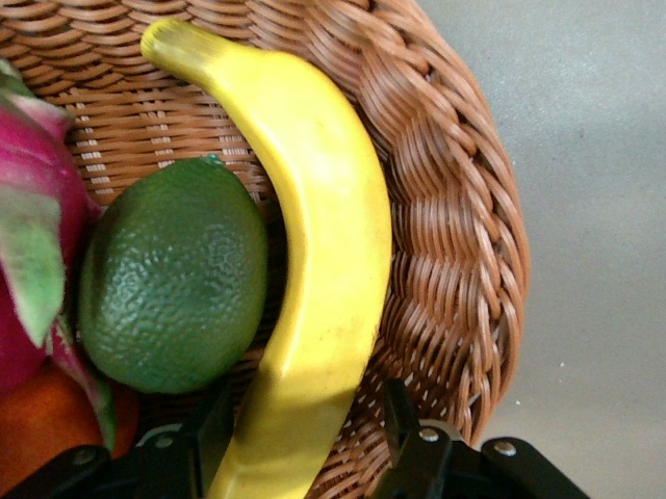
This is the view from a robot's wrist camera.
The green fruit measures 6.0cm across.
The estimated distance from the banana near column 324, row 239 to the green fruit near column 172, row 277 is 4.9cm.
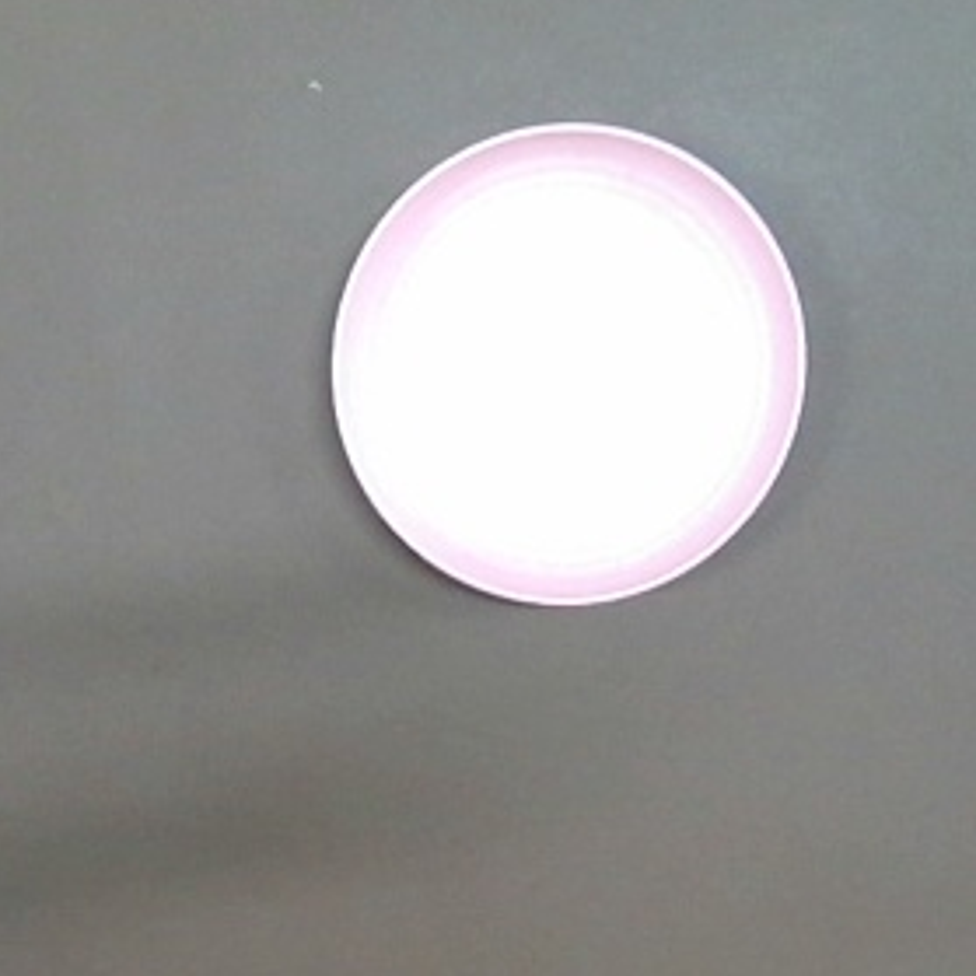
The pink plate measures 19.9cm across.
